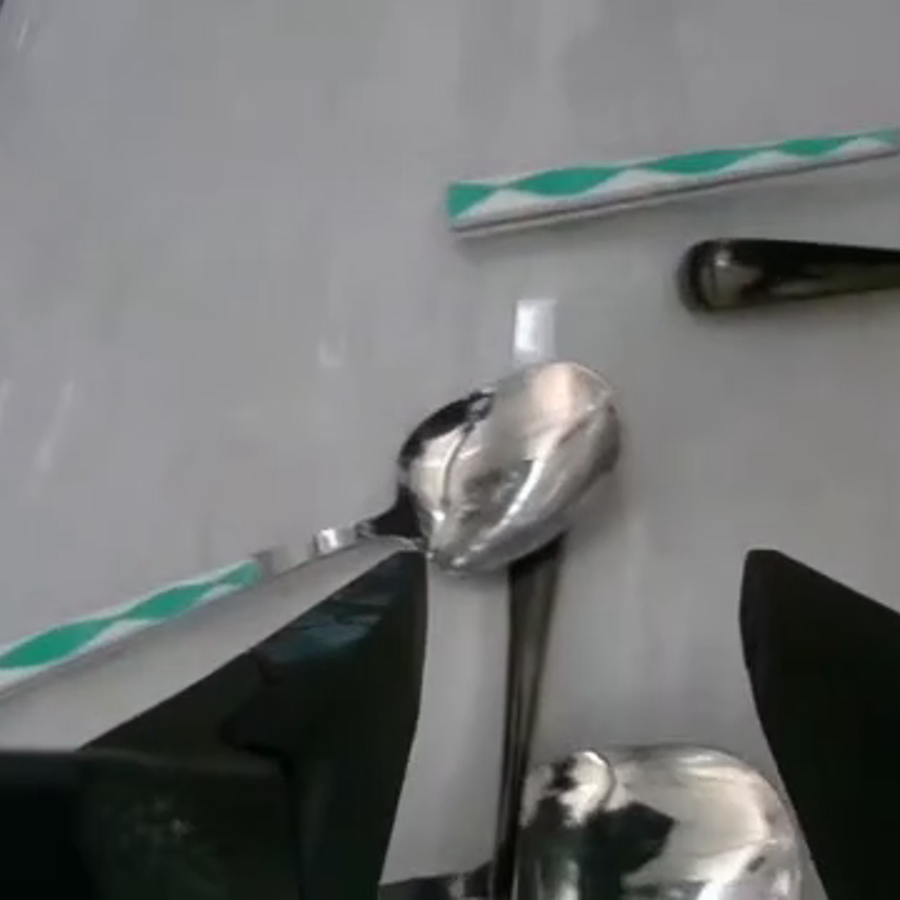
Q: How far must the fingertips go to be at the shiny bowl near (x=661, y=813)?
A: 1.8 in.
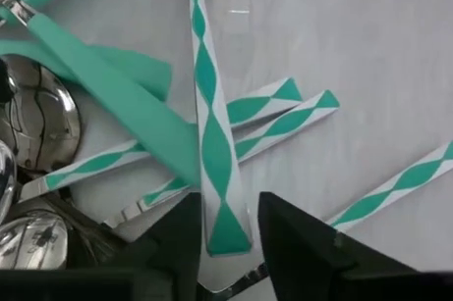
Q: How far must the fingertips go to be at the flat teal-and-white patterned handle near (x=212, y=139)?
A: 0.9 in.
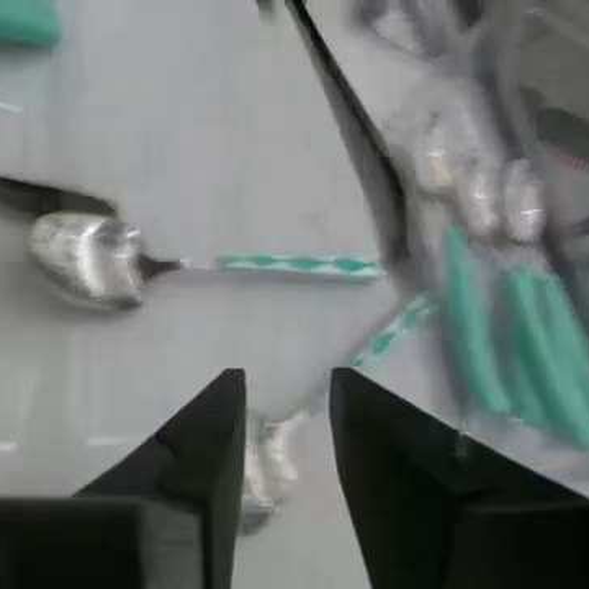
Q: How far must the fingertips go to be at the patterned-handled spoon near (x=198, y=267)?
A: 4.5 in.
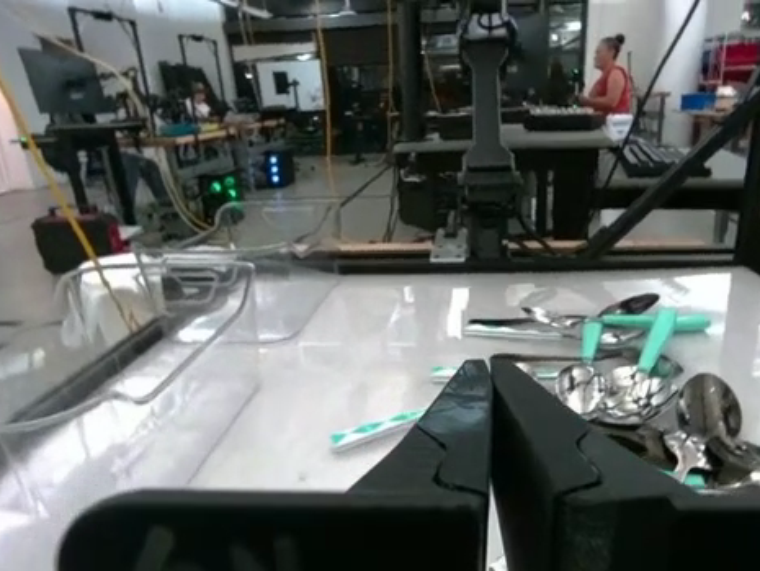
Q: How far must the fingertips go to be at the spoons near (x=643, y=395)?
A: 14.5 in.
